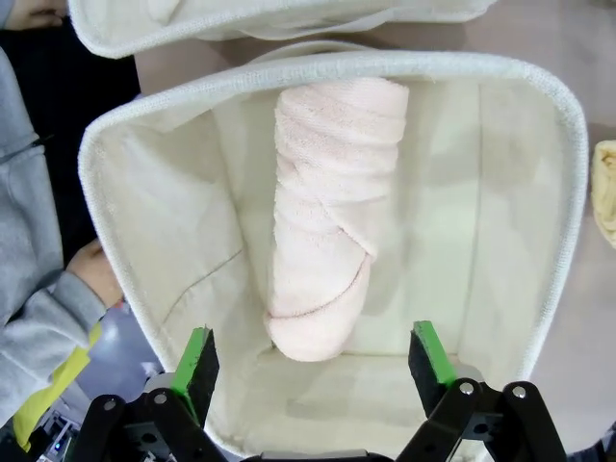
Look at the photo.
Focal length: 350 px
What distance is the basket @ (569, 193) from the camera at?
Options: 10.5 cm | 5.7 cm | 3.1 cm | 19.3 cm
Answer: 10.5 cm
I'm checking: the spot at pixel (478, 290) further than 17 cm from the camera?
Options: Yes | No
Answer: Yes
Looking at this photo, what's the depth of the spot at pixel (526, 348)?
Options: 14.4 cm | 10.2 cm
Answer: 14.4 cm
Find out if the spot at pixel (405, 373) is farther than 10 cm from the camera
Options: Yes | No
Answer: Yes
